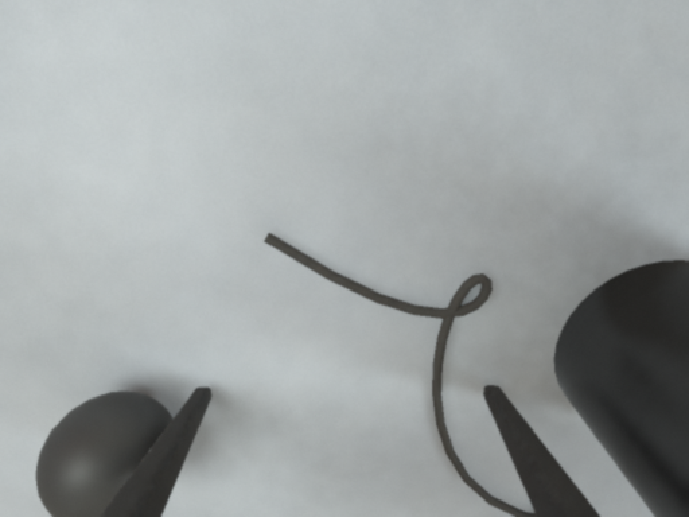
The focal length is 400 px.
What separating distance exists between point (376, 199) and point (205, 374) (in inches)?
3.64

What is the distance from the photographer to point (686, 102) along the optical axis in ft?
0.38

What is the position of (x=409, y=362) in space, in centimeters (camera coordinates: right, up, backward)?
(2.4, -3.9, -14.9)

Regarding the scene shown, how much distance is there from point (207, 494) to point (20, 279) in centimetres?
11.5

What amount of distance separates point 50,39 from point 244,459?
161mm

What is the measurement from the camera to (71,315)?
0.14m

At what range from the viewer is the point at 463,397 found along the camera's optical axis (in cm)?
15.5

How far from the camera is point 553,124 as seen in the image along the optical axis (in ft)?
0.39

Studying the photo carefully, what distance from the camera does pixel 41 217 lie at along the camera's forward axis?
0.433 feet

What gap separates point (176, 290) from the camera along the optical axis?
0.461 ft

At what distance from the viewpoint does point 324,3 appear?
109mm

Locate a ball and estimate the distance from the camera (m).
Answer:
(97,451), 0.121 m

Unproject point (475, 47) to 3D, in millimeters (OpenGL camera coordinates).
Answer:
(37, 59, -112)

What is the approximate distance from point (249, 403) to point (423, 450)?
73 mm

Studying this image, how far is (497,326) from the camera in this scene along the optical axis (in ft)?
0.47
